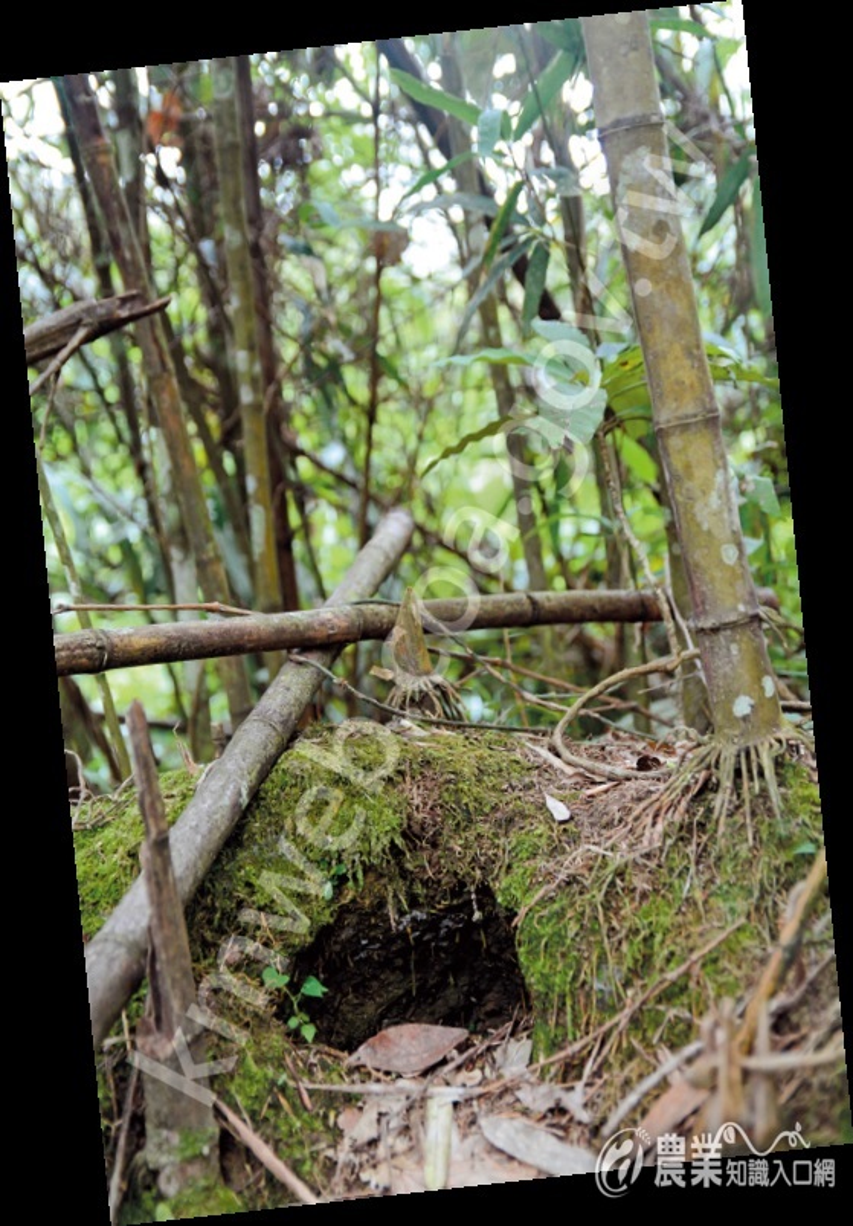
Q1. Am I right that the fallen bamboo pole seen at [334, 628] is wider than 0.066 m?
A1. No.

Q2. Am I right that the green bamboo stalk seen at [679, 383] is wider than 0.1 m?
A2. No.

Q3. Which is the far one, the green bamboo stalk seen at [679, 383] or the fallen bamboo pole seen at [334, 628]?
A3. fallen bamboo pole

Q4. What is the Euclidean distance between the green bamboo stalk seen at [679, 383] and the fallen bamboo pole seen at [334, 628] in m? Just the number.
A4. 0.5

